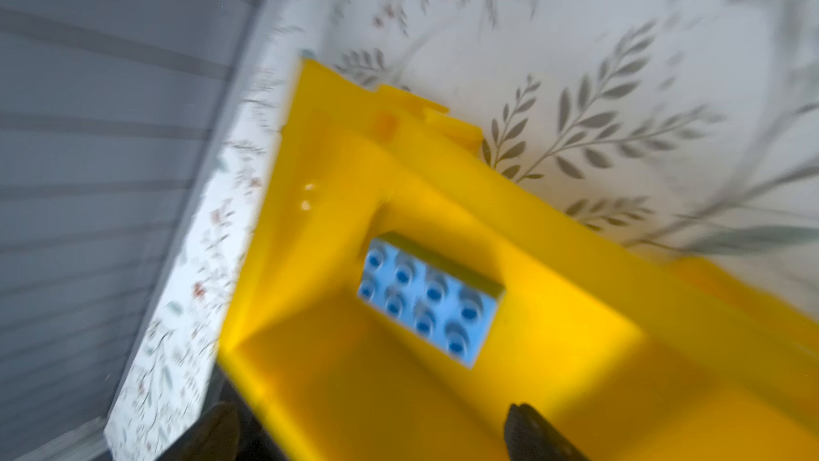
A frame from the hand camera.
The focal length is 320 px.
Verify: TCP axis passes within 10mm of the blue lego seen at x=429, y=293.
no

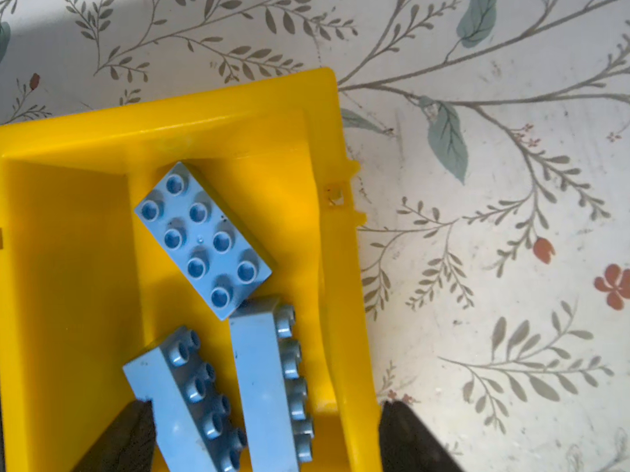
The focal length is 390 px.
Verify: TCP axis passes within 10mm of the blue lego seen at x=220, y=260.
no

